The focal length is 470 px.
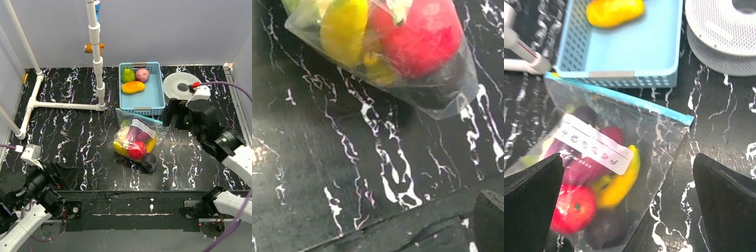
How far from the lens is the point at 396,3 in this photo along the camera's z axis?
35.8 cm

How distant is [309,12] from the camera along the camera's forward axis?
0.354 meters

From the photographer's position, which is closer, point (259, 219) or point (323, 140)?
point (259, 219)

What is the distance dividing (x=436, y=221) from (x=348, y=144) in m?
0.121

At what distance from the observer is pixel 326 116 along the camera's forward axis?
1.417ft

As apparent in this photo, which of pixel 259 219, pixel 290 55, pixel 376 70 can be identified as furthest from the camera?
pixel 290 55

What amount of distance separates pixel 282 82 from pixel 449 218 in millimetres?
219

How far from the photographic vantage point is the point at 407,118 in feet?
1.613

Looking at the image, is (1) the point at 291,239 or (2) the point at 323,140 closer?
(1) the point at 291,239

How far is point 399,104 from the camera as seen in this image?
0.493m

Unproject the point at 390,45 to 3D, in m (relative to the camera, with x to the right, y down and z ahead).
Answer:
(0.010, -0.064, 0.375)

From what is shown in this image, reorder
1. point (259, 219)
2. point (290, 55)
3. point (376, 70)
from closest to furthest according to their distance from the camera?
point (259, 219) < point (376, 70) < point (290, 55)

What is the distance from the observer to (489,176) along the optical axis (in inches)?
21.14

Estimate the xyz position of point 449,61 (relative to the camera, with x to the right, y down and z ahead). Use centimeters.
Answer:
(6.1, -5.5, 40.9)

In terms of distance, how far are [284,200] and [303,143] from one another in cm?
5.6

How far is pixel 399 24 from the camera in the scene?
363 millimetres

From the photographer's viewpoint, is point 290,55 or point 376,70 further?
point 290,55

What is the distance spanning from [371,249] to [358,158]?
8.4 centimetres

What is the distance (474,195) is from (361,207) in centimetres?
15.3

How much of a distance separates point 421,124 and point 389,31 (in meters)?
0.158

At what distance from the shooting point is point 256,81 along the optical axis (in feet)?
1.317

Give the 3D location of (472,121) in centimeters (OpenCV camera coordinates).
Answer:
(10.9, -0.5, 55.1)

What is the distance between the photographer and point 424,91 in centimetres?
42.9
